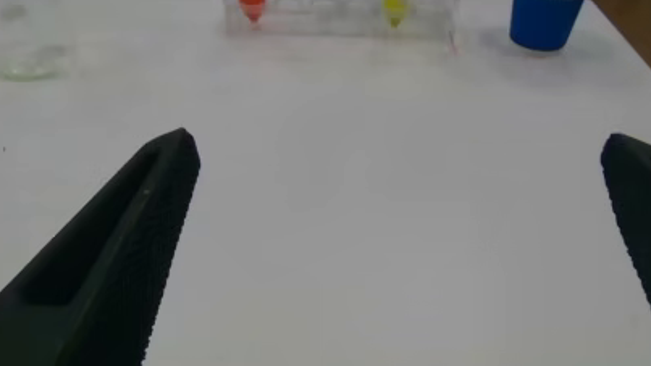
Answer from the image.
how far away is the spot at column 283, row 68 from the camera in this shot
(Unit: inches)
Around 20.0 in.
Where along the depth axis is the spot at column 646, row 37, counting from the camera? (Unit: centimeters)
Estimated at 218.8 cm.
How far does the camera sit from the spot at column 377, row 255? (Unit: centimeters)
Somewhere near 32.8 cm.
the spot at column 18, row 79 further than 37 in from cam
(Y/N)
N
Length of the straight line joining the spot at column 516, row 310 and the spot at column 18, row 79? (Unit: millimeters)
Just about 462 mm.
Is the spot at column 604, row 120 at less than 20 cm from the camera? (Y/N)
N
